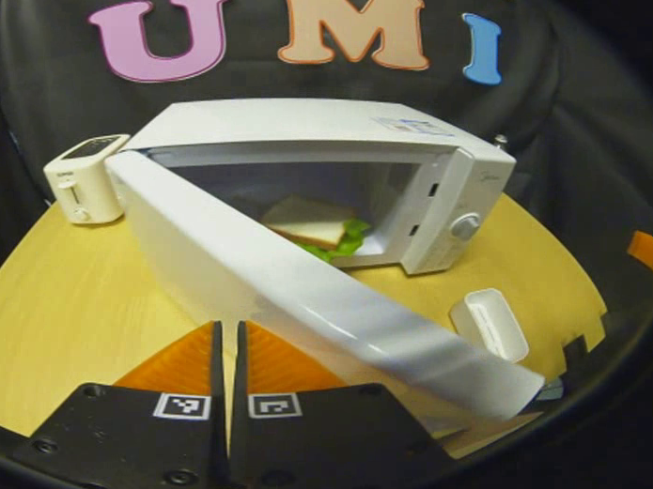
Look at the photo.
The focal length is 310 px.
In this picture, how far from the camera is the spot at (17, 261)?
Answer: Close to 31.9 centimetres.
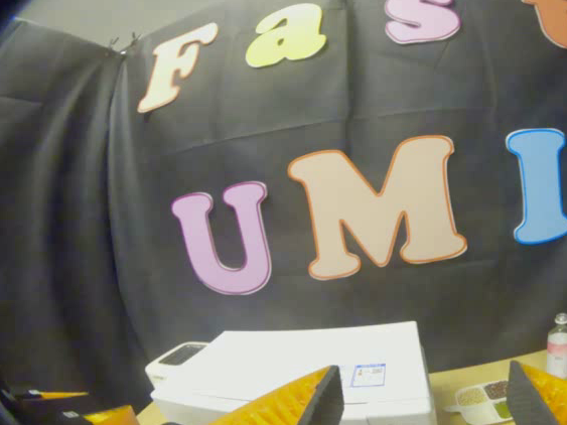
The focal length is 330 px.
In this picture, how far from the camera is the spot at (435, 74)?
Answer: Close to 62.4 centimetres.
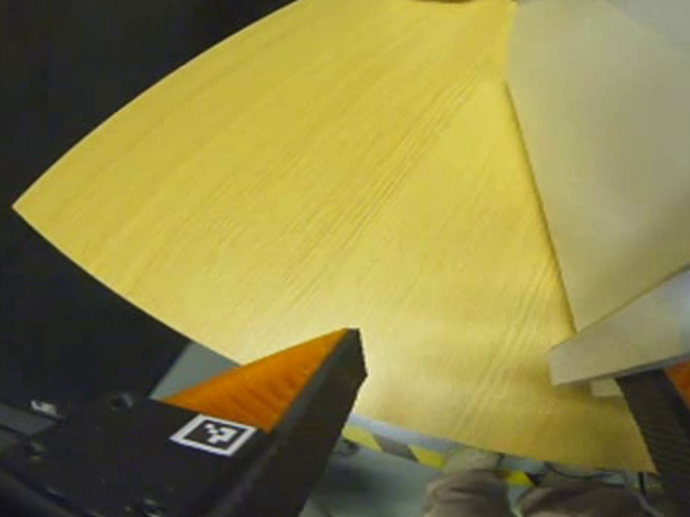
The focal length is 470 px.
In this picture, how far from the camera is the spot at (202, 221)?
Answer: Close to 33.4 centimetres.
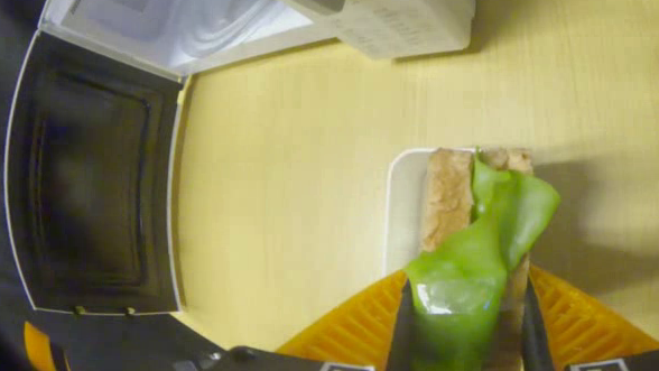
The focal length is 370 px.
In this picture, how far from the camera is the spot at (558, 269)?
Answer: Close to 18.3 centimetres.
